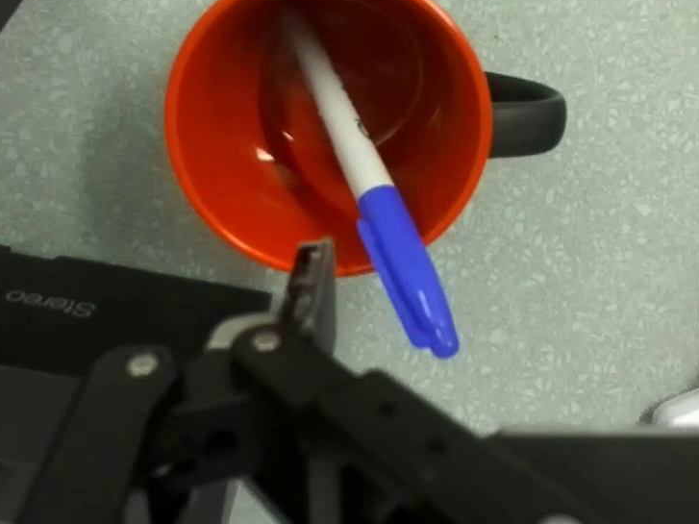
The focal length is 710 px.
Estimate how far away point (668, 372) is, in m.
0.324
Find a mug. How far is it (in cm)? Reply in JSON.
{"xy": [449, 113], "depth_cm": 22.9}
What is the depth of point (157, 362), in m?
0.108
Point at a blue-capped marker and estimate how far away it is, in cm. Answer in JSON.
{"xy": [389, 234], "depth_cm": 18.6}
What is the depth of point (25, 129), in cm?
28.1
